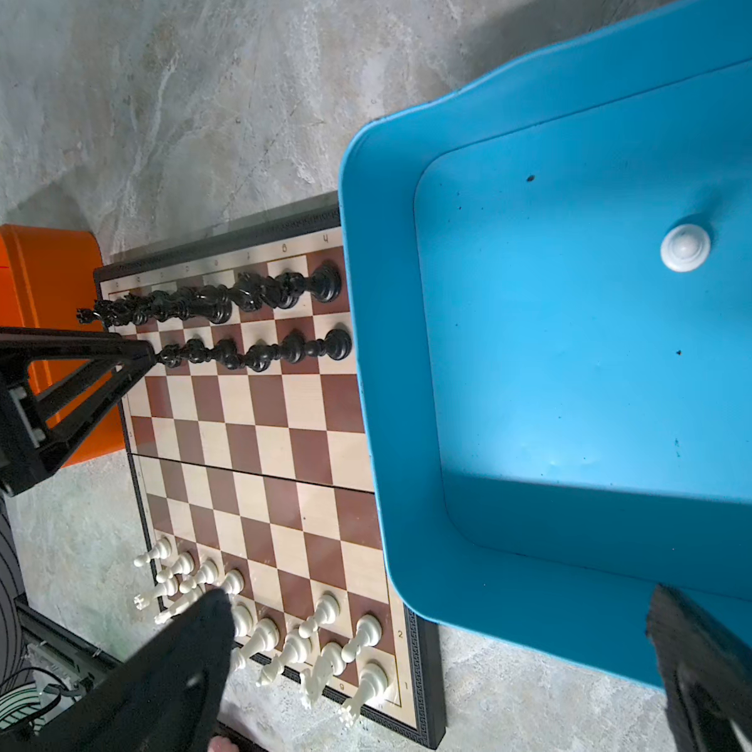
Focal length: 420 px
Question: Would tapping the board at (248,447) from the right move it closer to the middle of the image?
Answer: No

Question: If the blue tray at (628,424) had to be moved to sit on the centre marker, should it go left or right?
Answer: Left

